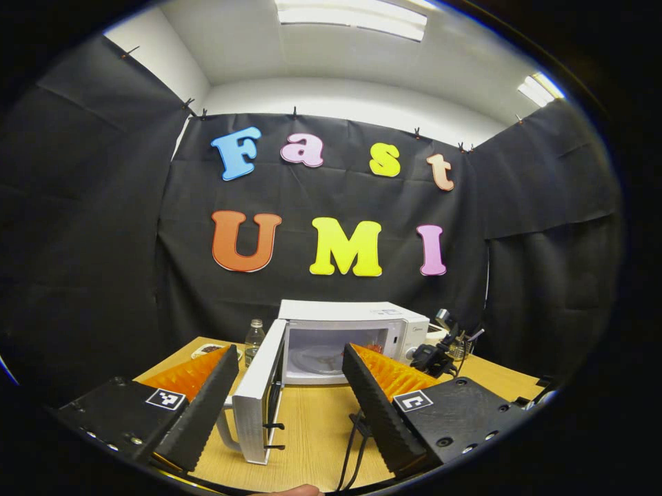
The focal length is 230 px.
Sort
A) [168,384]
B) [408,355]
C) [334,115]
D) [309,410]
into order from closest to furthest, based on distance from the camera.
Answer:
[168,384], [309,410], [408,355], [334,115]

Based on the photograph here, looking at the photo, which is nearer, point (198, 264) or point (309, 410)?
point (309, 410)

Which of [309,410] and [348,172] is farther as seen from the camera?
[348,172]

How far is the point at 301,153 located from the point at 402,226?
654mm

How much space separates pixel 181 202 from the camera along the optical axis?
809 millimetres

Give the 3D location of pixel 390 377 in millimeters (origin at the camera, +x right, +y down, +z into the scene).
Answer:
(36, 81, 100)

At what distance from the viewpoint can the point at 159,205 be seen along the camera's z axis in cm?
73.5

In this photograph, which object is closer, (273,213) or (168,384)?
(168,384)

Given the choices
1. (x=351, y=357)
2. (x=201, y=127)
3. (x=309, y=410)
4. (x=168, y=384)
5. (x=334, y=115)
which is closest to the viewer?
(x=168, y=384)

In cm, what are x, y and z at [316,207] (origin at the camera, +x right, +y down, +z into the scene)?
(-6.2, -21.2, 100.1)

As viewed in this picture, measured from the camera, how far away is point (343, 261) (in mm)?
983

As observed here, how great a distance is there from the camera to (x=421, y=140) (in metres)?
1.200

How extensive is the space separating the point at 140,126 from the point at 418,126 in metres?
1.666

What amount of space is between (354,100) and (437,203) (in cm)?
95.9

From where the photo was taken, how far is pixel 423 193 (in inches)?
42.89

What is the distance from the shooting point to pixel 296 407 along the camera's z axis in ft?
1.241

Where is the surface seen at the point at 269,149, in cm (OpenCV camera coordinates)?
(-29.5, -57.0, 98.5)

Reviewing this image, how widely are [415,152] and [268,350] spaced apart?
1360mm

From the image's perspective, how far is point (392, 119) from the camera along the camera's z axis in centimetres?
123.5

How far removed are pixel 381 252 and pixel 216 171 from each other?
908mm

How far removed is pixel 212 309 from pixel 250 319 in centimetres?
17.3

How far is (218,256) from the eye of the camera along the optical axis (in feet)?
2.742

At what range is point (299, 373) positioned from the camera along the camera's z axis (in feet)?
1.680
